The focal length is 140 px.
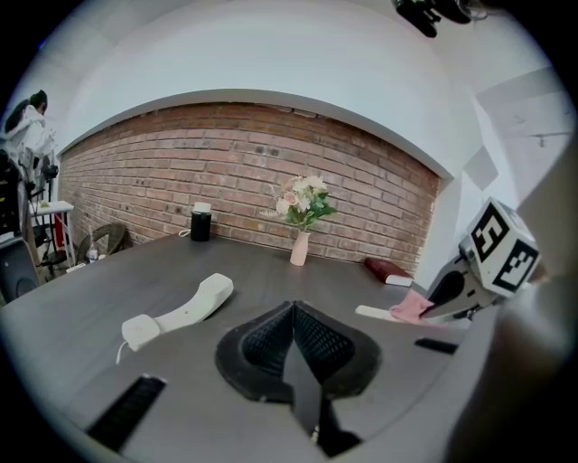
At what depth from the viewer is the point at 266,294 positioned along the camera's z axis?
1.011 ft

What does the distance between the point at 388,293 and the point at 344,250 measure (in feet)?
1.027

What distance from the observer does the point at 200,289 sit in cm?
21.2

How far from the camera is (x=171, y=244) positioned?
1.331ft

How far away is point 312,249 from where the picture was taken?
67.6 cm

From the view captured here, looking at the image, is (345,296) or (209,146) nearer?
(345,296)

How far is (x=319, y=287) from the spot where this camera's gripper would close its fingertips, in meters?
0.312

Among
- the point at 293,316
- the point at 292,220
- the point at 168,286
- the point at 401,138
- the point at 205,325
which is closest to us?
the point at 293,316

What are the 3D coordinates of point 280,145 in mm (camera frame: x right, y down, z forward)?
(-50, -413, 579)

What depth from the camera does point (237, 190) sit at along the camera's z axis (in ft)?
2.000

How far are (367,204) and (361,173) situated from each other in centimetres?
16.6

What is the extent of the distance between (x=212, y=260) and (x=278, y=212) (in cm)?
25.9

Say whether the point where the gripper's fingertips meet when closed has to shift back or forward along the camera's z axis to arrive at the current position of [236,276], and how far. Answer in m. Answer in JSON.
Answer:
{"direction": "forward", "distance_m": 0.242}

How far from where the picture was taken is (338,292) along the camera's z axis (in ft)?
1.236

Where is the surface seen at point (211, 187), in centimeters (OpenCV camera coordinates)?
(-39.0, -22.1, 59.9)

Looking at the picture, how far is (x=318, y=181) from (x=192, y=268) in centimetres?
43.9

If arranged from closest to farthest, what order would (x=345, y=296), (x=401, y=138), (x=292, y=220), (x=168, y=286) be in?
(x=168, y=286), (x=345, y=296), (x=292, y=220), (x=401, y=138)

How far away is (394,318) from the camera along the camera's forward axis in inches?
6.95

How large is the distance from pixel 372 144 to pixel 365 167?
14.9cm

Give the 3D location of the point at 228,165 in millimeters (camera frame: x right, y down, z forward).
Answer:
(-303, -321, 585)

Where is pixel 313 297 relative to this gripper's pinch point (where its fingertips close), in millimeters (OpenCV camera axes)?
(52, 116, 225)

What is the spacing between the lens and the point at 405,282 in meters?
0.480

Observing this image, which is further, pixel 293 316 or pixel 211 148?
pixel 211 148

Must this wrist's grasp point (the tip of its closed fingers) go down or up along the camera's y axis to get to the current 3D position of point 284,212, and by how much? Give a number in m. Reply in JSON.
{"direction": "up", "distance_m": 0.113}

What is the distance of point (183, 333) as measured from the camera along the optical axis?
14.2cm

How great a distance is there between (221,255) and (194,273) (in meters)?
0.147
